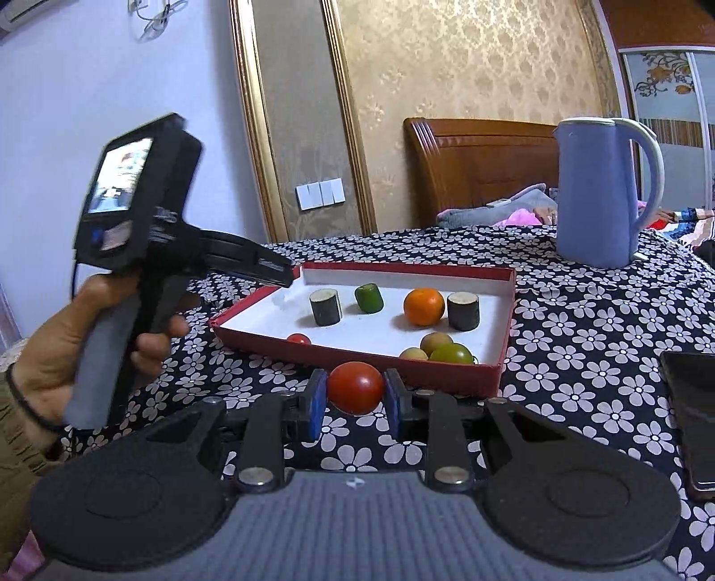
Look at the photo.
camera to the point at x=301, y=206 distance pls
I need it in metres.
1.151 metres
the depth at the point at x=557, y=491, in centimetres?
4.5 centimetres
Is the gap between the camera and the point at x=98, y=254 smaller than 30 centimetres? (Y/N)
Y
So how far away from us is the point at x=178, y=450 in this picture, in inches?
2.3 inches
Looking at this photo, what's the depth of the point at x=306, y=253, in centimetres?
72.2 centimetres
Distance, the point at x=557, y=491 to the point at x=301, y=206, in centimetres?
118.5 centimetres
